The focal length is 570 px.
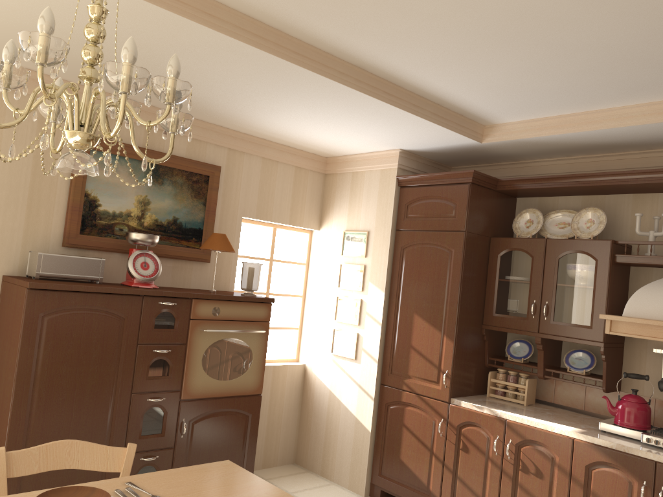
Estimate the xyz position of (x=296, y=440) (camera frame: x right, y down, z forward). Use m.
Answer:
(-0.29, 1.55, 4.64)

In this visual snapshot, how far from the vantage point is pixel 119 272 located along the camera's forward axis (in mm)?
3619

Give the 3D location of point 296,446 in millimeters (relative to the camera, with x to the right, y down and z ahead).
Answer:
(-281, 1608, 4652)

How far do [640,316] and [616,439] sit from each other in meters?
0.67

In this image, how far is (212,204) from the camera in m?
4.00

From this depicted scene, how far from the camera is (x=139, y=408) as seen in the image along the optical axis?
3.23 metres

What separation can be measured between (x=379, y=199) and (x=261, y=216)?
0.90 metres

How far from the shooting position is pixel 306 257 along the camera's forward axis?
4780 millimetres

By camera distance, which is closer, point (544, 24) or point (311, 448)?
point (544, 24)

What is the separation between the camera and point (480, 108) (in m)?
3.36

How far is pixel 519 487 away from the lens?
10.8 ft

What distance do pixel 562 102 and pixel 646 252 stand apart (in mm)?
1110

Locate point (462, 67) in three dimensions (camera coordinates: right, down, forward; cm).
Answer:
(63, -88, 278)

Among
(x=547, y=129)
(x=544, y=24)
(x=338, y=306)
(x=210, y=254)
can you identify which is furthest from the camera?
(x=338, y=306)

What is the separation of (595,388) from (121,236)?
3122 mm

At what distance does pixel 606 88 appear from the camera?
2.86m

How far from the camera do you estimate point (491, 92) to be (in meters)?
3.07

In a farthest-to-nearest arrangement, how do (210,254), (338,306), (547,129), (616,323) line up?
1. (338,306)
2. (210,254)
3. (547,129)
4. (616,323)

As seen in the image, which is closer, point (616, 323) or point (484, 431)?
point (616, 323)

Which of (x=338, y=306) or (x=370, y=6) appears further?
(x=338, y=306)

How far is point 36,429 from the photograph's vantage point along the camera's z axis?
2875mm

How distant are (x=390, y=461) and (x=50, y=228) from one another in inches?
105

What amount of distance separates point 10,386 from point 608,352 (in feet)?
10.6
